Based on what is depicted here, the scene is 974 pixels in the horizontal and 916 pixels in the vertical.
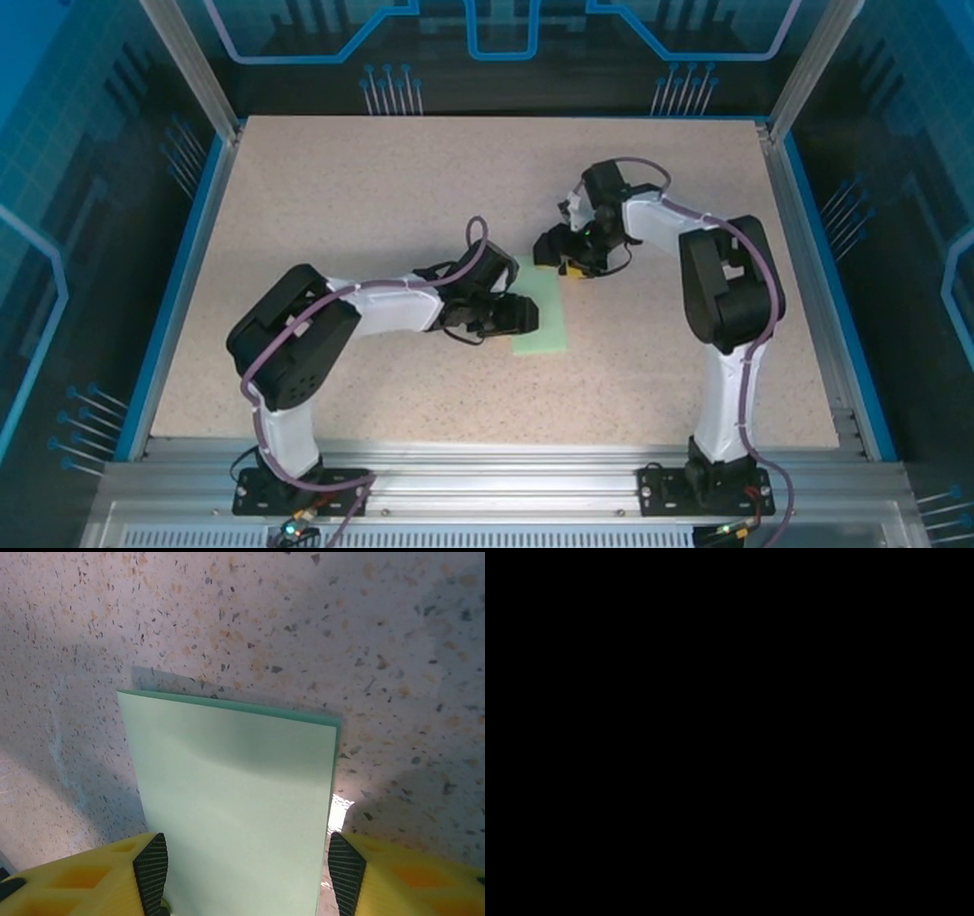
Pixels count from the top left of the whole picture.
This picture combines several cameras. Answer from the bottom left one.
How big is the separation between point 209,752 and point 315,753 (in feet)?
0.146

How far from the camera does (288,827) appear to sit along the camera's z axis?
0.108 m

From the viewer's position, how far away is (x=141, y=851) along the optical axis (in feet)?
0.247

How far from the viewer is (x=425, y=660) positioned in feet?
0.227

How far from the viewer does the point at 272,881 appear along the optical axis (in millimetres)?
122

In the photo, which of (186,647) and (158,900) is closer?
(158,900)

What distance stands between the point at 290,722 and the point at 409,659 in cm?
3.7

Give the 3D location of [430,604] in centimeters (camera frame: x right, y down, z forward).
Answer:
(4.2, -3.0, 6.5)

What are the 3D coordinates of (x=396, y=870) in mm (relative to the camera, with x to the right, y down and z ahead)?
(35, 31, 68)

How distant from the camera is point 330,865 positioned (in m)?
0.092

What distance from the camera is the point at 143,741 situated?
14.4 centimetres

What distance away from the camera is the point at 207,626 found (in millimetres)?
103

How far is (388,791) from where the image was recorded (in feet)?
0.273

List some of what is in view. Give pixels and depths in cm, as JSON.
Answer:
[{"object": "paper", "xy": [236, 795], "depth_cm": 11.8}]

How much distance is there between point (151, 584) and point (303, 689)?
73 millimetres

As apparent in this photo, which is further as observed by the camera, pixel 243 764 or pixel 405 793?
pixel 243 764

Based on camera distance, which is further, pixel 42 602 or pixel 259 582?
pixel 42 602

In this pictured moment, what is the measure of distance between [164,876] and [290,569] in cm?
9.7
